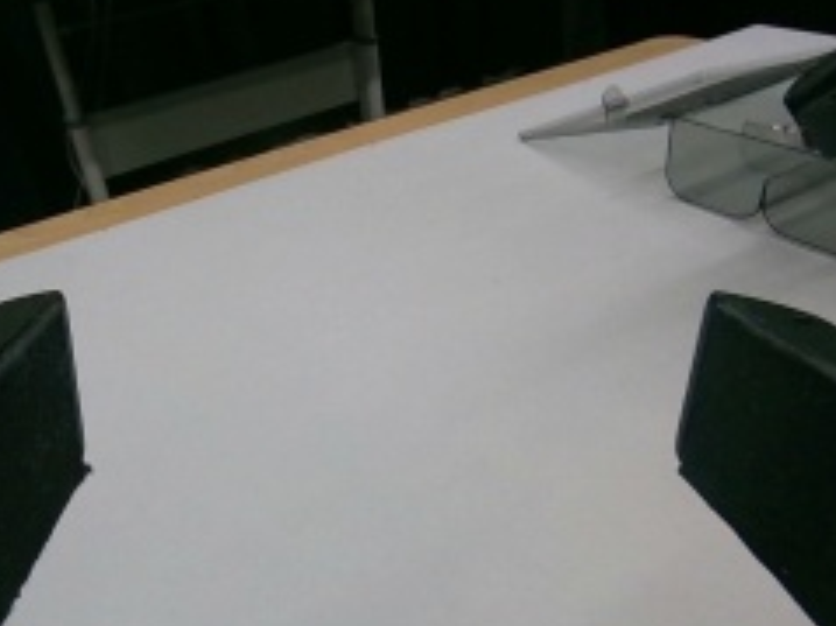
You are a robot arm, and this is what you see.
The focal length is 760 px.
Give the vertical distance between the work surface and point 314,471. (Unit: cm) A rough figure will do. 0 cm
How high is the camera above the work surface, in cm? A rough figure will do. 20 cm
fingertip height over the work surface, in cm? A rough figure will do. 14 cm
